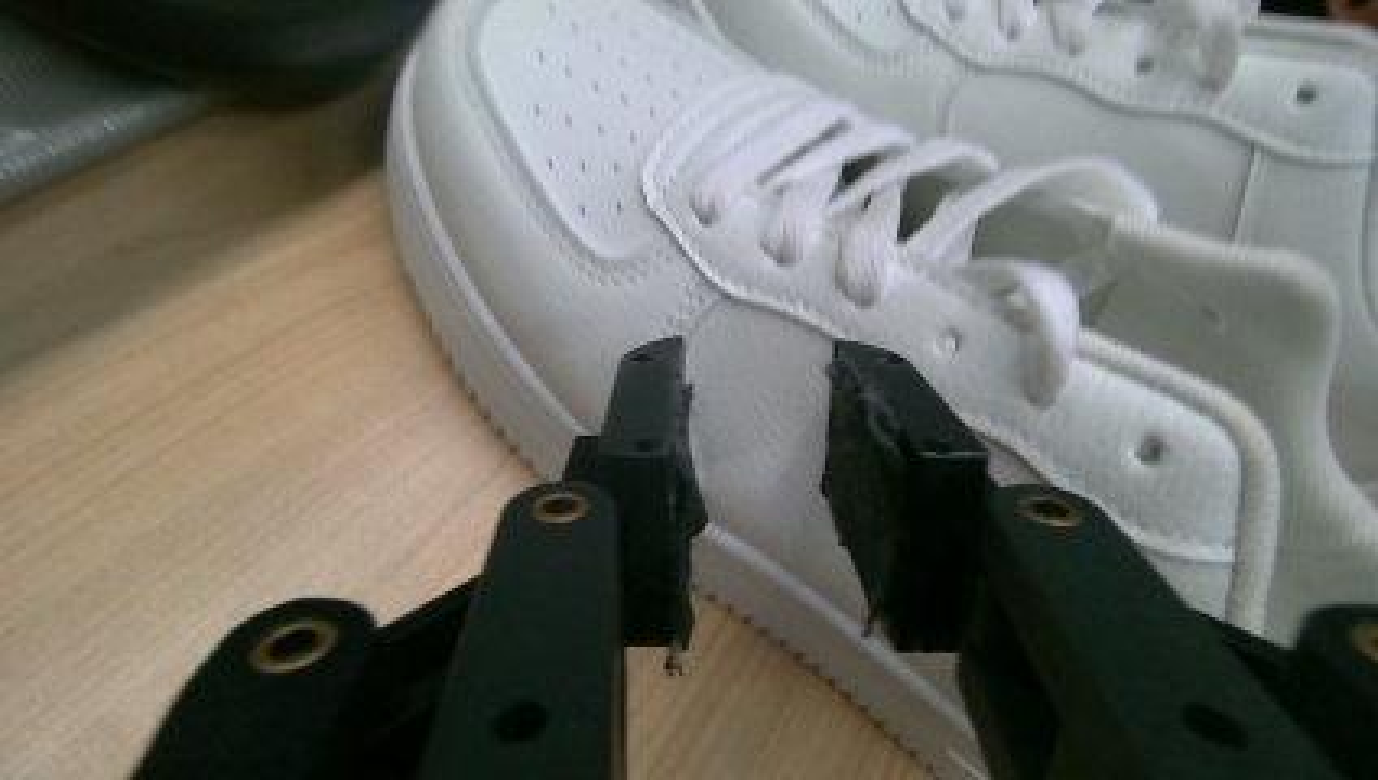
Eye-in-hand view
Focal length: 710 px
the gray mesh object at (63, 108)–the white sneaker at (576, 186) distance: 13 centimetres
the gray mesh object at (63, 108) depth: 16 centimetres
